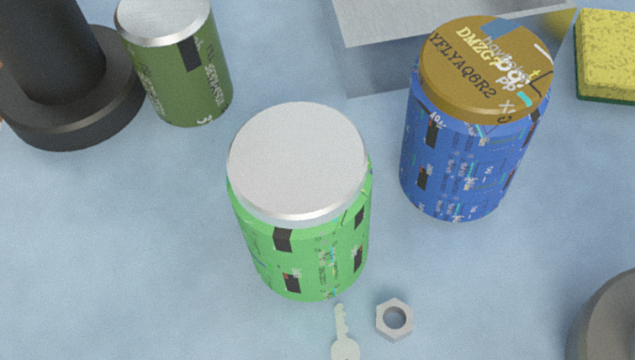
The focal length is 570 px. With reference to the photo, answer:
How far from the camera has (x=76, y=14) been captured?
449mm

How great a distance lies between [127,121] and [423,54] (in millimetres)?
282

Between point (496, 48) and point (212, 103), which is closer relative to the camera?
point (496, 48)

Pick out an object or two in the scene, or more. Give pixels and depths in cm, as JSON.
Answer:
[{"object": "key", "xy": [343, 343], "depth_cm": 40.1}, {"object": "can", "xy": [176, 50], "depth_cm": 42.5}, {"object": "sponge", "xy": [615, 58], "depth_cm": 49.4}, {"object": "jar", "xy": [472, 114], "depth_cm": 33.3}]

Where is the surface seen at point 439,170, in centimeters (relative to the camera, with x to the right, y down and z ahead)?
(8.4, -0.7, 38.9)

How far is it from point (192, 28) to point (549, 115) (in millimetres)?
310

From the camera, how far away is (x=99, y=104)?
0.483 m

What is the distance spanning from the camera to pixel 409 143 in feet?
1.326

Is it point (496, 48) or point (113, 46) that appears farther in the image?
point (113, 46)

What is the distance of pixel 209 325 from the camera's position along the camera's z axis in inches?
16.39

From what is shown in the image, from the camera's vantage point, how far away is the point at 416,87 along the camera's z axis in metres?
0.363

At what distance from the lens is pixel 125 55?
0.511m

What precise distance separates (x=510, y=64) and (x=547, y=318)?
0.186 meters

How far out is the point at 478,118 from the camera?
0.334 m

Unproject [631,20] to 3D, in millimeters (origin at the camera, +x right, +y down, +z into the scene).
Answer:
(286, -145, 516)

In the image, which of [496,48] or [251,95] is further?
[251,95]

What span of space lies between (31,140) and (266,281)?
0.811 ft

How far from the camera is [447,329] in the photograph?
406mm
